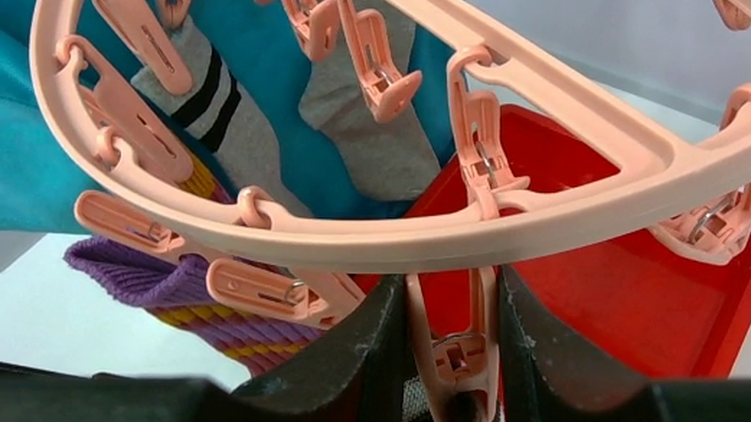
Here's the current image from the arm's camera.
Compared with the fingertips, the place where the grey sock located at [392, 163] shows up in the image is higher.
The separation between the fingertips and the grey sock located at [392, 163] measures 14.6 inches.
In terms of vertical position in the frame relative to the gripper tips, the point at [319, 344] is further down.
